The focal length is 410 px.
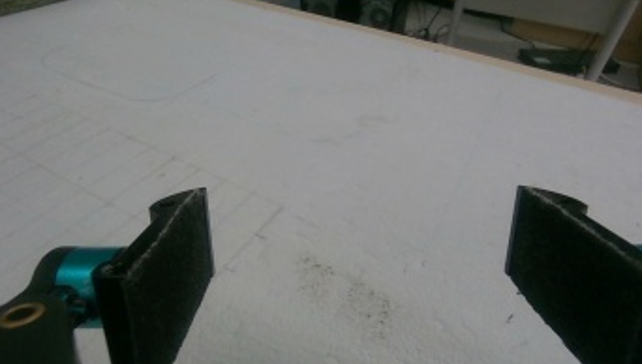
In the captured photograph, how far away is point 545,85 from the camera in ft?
1.157

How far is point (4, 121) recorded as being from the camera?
0.266 metres

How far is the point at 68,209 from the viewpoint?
20.6 centimetres

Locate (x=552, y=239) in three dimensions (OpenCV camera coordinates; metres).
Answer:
(0.047, 0.012, 0.083)

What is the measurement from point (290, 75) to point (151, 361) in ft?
0.967

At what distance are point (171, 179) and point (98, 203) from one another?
1.54 inches

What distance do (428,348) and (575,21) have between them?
1.866 m

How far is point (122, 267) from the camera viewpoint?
66mm

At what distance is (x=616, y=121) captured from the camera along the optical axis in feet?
1.022

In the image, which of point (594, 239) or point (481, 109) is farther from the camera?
point (481, 109)

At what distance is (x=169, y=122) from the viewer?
27.4 cm

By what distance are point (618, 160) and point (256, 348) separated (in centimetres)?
26.1

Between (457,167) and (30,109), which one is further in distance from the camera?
(30,109)

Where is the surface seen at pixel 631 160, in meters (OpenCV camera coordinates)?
(0.206, -0.014, 0.271)

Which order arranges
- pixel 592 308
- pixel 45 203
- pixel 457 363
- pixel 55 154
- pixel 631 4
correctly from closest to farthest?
1. pixel 592 308
2. pixel 457 363
3. pixel 45 203
4. pixel 55 154
5. pixel 631 4

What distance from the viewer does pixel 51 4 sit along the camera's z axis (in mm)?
445

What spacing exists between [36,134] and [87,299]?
23.8 cm

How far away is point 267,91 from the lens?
1.035ft

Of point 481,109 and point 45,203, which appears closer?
point 45,203

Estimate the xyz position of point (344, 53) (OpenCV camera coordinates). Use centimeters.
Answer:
(2.2, -11.9, 38.1)

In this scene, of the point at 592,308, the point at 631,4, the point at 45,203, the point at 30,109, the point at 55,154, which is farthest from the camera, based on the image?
the point at 631,4

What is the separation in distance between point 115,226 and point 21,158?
0.090 m

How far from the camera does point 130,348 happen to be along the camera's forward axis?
0.209 ft
